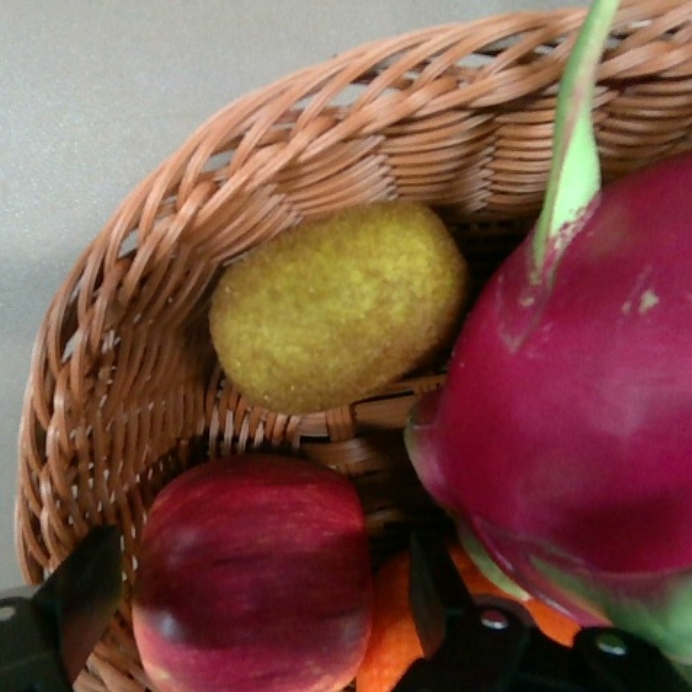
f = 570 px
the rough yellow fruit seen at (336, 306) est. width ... 4.5 cm
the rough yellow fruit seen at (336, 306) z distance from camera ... 13.1 cm
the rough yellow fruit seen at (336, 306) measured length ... 6.4 cm
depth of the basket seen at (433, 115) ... 12.0 cm
